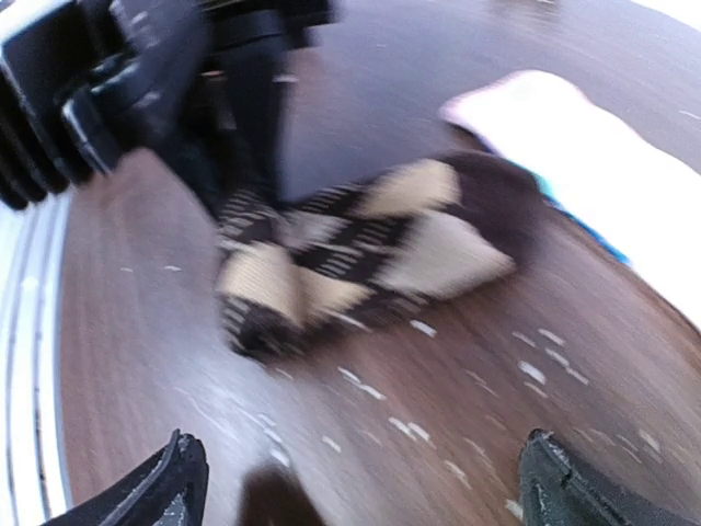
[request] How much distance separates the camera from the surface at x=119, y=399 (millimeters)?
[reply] 131 millimeters
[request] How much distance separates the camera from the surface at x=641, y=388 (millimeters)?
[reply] 96 millimeters
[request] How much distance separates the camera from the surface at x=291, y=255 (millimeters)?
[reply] 156 millimeters
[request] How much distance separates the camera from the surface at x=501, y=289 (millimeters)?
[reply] 131 millimeters
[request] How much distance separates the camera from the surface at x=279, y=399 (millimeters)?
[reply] 122 millimeters
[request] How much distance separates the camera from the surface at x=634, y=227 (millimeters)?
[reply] 125 millimeters
